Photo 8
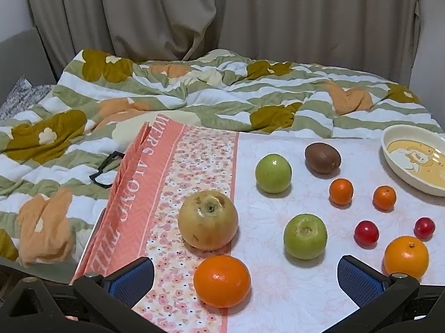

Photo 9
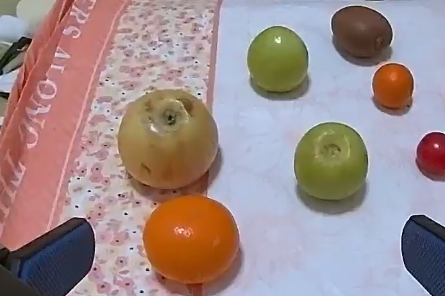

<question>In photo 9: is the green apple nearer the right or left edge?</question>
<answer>Right</answer>
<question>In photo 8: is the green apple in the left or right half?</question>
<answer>Right</answer>
